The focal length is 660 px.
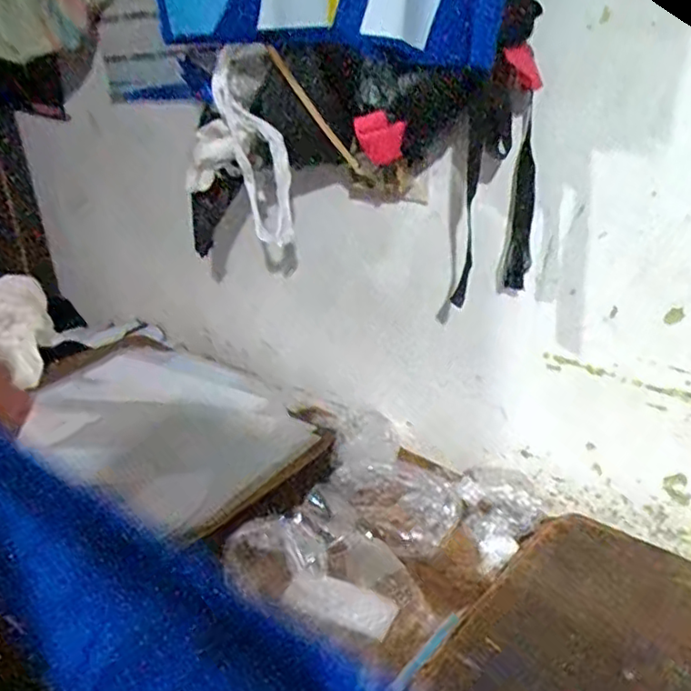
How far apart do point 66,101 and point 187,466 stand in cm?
79.5

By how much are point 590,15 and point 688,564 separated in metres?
0.696

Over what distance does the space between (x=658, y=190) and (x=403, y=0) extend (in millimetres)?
356

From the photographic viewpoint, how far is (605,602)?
78.8 centimetres

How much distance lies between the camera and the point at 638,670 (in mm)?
740

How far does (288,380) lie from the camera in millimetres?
1277

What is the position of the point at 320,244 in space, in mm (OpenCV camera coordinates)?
(-41, -166, 1079)

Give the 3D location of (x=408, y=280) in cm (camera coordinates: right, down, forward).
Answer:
(9.9, -10.2, 103.3)

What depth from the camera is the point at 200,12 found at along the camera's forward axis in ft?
2.448

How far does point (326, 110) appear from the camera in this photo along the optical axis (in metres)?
0.884

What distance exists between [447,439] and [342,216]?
40.5cm

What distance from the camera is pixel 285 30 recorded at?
2.601ft

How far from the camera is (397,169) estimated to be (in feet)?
2.991

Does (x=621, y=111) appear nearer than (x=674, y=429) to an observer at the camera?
Yes

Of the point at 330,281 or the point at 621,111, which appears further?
the point at 330,281

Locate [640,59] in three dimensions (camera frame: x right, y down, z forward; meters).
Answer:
(0.318, -0.308, 0.709)

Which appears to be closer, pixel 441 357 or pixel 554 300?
pixel 554 300

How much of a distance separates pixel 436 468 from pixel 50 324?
889mm

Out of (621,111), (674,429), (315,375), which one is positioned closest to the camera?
(621,111)

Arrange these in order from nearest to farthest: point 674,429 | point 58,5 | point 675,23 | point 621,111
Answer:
point 675,23 → point 621,111 → point 674,429 → point 58,5

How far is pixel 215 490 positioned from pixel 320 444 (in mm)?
182

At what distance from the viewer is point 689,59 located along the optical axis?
26.70 inches

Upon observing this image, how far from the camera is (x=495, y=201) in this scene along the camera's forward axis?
33.51 inches
